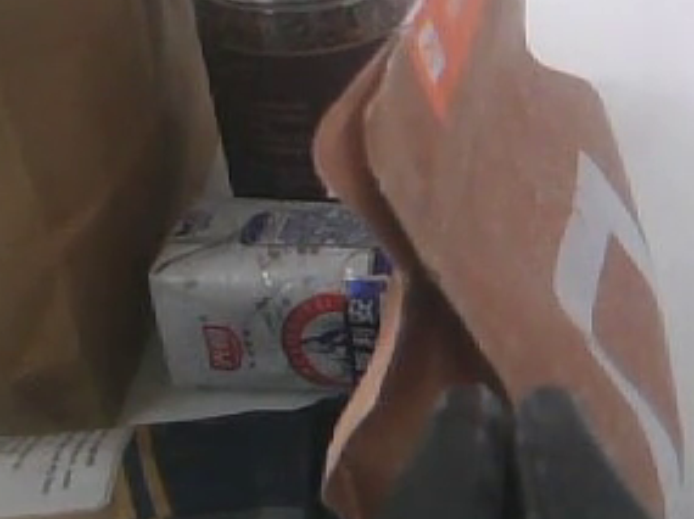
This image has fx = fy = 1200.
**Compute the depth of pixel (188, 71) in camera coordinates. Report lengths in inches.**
Pixel (188, 71) has a depth from the camera of 17.1 inches.

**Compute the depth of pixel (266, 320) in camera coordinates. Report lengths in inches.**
Pixel (266, 320) has a depth from the camera of 14.1 inches.

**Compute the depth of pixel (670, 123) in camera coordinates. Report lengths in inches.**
Pixel (670, 123) has a depth from the camera of 19.1 inches.

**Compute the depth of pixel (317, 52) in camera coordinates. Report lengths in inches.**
Pixel (317, 52) has a depth from the camera of 13.8 inches.

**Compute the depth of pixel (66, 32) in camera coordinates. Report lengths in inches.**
Pixel (66, 32) has a depth from the camera of 13.0 inches.

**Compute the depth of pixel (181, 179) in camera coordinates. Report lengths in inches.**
Pixel (181, 179) has a depth from the camera of 16.9 inches.

